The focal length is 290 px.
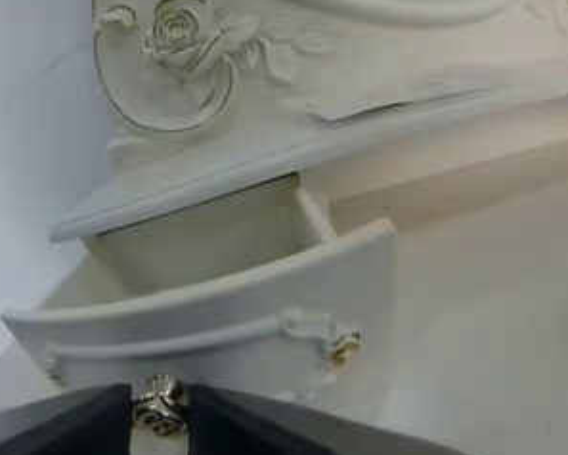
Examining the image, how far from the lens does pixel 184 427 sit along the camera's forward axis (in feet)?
0.309

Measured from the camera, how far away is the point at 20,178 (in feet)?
0.988

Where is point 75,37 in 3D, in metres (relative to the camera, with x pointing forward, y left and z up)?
(0.241, 0.216, 0.233)

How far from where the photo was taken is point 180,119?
0.237 m

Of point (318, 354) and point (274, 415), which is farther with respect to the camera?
point (318, 354)

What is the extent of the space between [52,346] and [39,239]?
0.404 meters

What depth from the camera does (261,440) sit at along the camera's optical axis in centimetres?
6.6

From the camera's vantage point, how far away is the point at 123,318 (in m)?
0.087

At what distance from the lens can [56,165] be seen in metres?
0.304

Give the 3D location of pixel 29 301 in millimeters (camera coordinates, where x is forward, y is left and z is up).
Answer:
(407, 488, -151)

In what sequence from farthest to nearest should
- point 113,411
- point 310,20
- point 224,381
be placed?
point 310,20 → point 224,381 → point 113,411

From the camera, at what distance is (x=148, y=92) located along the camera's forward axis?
221 millimetres

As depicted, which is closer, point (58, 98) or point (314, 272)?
point (314, 272)

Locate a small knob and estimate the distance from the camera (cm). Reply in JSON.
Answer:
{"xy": [159, 402], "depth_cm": 9.2}

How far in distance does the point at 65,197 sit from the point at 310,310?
15.17 inches

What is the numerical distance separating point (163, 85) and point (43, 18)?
0.702 feet

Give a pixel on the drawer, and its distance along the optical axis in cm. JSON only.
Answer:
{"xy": [201, 291], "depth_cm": 9.5}

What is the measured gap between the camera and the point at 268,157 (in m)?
0.142

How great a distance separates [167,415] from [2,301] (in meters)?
0.633
